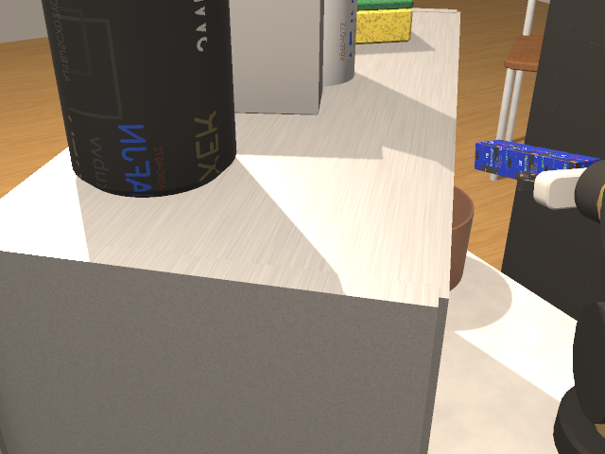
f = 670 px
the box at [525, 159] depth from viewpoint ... 36 in
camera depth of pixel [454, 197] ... 35 in
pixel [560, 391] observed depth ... 27 in
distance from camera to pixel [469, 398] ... 27 in
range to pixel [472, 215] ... 32 in
